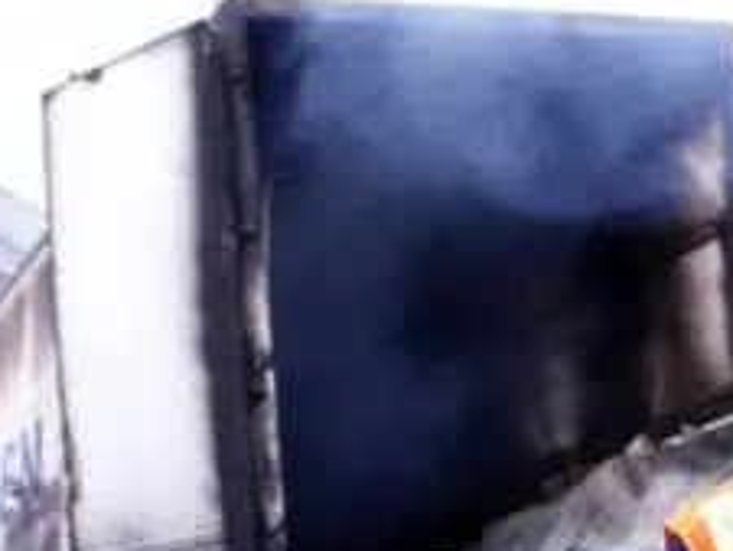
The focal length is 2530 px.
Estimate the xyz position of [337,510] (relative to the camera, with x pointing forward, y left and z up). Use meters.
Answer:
(10.41, 0.12, -0.96)

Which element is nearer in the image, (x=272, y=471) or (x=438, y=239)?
(x=272, y=471)

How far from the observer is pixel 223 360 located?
8.84 meters

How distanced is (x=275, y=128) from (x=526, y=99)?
42.9 inches

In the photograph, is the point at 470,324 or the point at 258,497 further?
the point at 470,324

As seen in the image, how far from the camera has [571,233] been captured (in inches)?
419

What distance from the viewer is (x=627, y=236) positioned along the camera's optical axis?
10722 millimetres

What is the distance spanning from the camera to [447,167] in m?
10.3

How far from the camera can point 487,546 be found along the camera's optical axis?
10.9 metres

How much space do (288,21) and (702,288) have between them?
245 centimetres

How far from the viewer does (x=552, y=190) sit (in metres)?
10.4

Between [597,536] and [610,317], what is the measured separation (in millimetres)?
1039

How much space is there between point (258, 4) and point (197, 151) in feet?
1.86

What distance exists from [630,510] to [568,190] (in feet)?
4.41

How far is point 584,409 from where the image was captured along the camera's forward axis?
11.0 meters

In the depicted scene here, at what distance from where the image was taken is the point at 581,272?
1092cm

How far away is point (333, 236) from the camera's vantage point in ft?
33.3

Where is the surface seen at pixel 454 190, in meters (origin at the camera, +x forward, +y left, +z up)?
(10.36, -0.36, 0.34)

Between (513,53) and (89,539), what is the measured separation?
2.45m

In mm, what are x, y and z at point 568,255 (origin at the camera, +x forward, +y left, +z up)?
(10798, -849, 84)

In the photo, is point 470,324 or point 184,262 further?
point 470,324
